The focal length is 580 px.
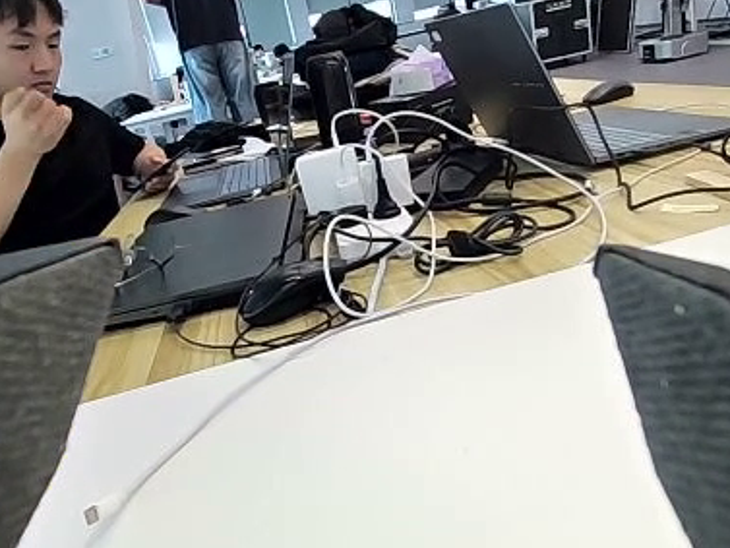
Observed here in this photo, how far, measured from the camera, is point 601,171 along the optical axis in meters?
0.794

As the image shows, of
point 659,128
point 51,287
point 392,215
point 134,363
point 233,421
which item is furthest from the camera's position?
point 659,128

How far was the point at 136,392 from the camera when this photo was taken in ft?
1.674

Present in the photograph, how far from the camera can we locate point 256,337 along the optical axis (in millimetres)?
558

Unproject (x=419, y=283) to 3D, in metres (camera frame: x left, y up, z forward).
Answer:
(-0.055, -0.009, 0.594)

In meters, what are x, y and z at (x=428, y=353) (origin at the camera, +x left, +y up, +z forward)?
(-0.050, -0.062, 0.468)

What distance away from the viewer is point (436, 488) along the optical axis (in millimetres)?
331

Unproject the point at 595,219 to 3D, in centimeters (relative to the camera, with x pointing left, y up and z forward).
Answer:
(-25.9, 6.2, 65.8)

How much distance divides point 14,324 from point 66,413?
1.8cm

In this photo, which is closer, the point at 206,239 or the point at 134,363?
the point at 134,363

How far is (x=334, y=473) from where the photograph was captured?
36.2 centimetres

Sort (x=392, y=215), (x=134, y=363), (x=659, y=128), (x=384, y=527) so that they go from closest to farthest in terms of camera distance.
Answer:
1. (x=384, y=527)
2. (x=134, y=363)
3. (x=392, y=215)
4. (x=659, y=128)

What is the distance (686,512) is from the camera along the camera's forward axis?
0.075 m

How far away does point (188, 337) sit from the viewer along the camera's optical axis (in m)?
0.592

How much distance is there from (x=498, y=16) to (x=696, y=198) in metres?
0.344

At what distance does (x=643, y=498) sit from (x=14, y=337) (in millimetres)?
305

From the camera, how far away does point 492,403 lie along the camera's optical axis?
1.282 feet

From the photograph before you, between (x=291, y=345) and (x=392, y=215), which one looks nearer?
(x=291, y=345)

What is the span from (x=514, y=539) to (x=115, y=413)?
0.339 meters

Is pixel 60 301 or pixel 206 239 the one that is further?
pixel 206 239

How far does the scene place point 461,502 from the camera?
0.318 metres

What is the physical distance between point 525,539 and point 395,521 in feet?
0.219

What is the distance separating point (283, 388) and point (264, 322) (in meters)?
0.114
